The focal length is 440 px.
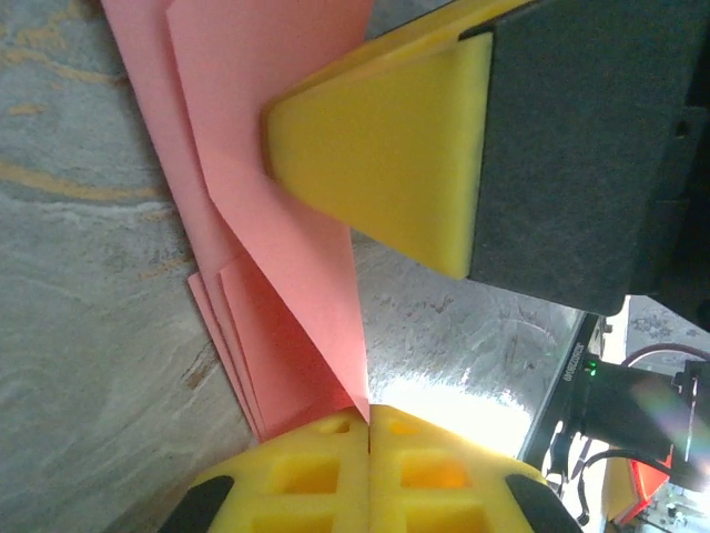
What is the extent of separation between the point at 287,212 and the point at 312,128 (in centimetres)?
2.2

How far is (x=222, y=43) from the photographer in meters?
0.073

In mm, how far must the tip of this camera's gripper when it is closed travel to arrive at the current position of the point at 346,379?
19

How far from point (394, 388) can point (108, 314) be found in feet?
0.300

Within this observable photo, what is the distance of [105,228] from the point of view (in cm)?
6.5

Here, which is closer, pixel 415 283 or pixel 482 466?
pixel 482 466

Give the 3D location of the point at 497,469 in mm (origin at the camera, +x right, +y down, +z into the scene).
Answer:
(20, 30, 64)

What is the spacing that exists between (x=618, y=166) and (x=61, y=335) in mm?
84

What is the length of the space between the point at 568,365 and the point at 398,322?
252 mm

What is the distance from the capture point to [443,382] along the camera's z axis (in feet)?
0.540

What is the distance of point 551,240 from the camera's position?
0.068 meters

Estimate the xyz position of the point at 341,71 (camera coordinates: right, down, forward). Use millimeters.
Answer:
(-3, -32, 71)

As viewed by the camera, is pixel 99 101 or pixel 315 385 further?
pixel 315 385

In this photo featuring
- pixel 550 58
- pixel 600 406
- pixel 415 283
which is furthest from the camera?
pixel 600 406

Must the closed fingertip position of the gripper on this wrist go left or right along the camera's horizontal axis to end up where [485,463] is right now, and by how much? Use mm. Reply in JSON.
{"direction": "right", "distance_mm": 18}

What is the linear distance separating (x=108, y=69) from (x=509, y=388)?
226 millimetres

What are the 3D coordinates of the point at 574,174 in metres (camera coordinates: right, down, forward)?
(0.031, -0.013, 0.063)

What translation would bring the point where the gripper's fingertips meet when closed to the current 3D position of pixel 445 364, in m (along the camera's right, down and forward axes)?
(0.031, 0.002, 0.071)

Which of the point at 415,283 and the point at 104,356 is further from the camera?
the point at 415,283

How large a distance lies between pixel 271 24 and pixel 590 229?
0.219 ft

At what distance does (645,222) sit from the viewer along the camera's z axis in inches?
2.69

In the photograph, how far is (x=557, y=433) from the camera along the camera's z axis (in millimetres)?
300

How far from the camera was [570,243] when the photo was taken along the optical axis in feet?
0.224

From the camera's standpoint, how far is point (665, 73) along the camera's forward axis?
5.7 cm

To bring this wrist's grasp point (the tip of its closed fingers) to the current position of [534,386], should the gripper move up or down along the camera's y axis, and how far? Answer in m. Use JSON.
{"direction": "down", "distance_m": 0.040}

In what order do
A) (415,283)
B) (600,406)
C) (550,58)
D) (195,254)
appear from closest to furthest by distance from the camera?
(550,58)
(195,254)
(415,283)
(600,406)

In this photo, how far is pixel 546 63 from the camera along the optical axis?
0.181ft
